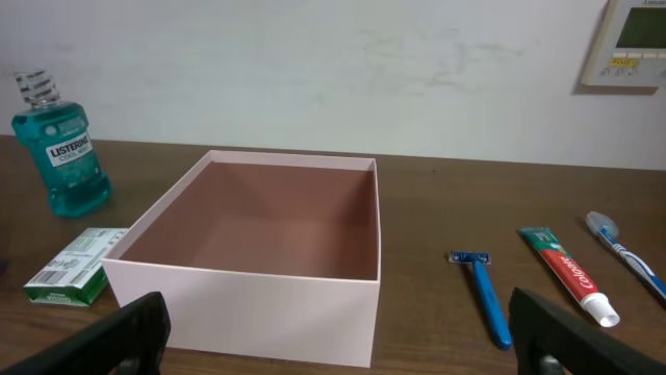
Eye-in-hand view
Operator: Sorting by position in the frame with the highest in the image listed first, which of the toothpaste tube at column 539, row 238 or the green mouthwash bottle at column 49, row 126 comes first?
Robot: the green mouthwash bottle
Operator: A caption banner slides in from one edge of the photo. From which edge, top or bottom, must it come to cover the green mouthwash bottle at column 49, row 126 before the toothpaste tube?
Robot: top
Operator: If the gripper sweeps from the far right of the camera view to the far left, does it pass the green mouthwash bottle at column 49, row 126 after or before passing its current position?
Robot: after
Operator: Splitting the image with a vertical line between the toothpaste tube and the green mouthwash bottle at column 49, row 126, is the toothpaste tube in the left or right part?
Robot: right
